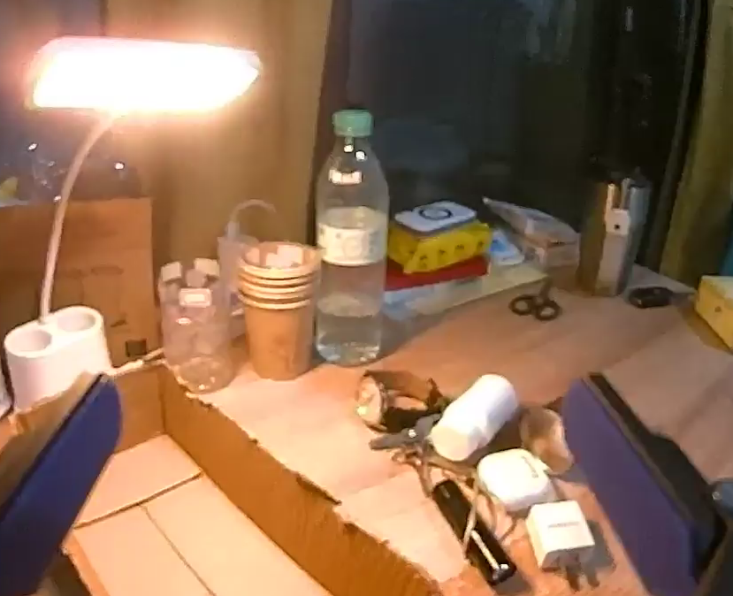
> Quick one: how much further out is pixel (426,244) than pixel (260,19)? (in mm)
The gap is 107 millimeters.
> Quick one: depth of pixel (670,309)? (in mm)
About 624 millimeters.
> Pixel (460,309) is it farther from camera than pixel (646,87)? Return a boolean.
False
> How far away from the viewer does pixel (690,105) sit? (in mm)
Looks like 1064 millimeters.
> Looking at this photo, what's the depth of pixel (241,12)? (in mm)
That's 492 millimeters.
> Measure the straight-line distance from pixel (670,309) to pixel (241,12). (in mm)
Around 624 millimeters, point to point.
